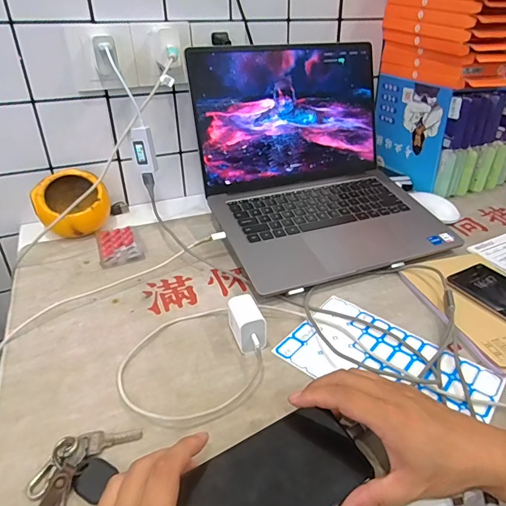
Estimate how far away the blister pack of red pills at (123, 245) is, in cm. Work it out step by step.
Edges: (99, 255), (142, 244)
Real size ≈ 6.4 cm
Apparent size = √((142 − 99)² + (255 − 244)²) = 44 px
Focal length ≈ 420 px
Distance from the camera = focal length × real size / apparent size = 420 × 6.4 / 44 = 61.1 cm
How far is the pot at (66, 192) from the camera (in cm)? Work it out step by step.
Edges: (31, 203), (111, 203)
Real size ≈ 11.8 cm
Apparent size = 111 − 31 = 80 px
Distance from the camera = focal length × real size / apparent size = 420 × 11.8 / 80 = 62.0 cm
